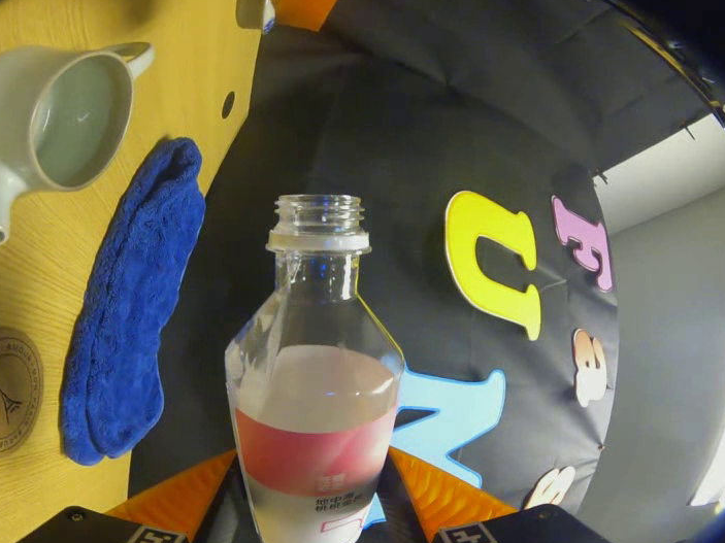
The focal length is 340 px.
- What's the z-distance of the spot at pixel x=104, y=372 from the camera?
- About 18.5 centimeters from the camera.
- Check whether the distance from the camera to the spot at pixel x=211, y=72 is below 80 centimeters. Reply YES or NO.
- YES
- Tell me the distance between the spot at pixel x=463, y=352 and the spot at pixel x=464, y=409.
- My estimate is 11.5 centimeters.
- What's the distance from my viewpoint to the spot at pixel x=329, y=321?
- The camera is 9.5 centimeters from the spot at pixel x=329, y=321.
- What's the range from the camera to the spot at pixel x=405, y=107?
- 58.6 centimeters from the camera.
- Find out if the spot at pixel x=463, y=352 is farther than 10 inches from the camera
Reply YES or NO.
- YES
